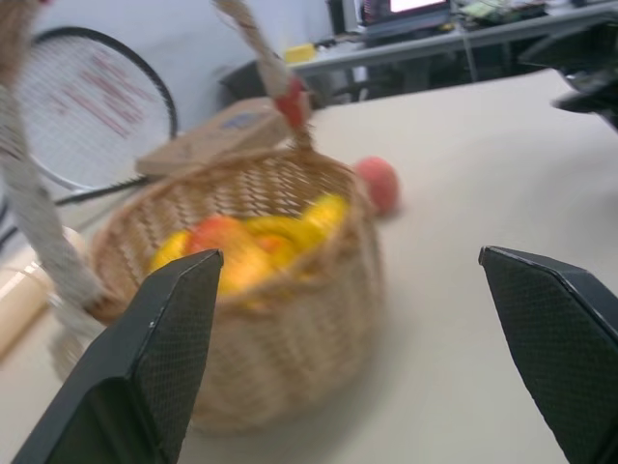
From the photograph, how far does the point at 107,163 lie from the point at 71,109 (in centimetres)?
10.0

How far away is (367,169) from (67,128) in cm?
50.8

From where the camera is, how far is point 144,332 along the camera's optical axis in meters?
0.062

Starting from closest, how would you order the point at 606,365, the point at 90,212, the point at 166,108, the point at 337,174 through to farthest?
the point at 606,365, the point at 337,174, the point at 90,212, the point at 166,108

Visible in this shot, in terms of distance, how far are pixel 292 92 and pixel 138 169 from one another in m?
0.461

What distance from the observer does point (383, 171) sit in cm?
38.4

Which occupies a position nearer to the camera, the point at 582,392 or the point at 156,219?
the point at 582,392

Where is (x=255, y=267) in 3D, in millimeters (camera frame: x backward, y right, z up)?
(-243, -34, -21)

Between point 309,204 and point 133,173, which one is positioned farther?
point 133,173

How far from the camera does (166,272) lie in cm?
8.0

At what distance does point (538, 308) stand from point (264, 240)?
223mm

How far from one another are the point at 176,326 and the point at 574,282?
75mm

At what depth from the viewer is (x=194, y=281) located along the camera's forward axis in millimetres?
82

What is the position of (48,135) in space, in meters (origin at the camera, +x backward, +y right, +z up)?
(-0.583, -0.402, 0.152)

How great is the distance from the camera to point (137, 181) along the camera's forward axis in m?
0.643

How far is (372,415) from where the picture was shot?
21.4cm

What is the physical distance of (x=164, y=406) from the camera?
2.52 inches

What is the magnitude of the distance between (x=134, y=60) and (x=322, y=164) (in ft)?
1.884

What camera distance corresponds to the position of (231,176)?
1.168ft

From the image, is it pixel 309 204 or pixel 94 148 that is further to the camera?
pixel 94 148

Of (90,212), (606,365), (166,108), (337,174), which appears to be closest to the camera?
(606,365)

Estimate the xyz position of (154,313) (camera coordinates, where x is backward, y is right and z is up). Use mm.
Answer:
(-66, -27, -14)

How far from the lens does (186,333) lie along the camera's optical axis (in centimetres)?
7.5
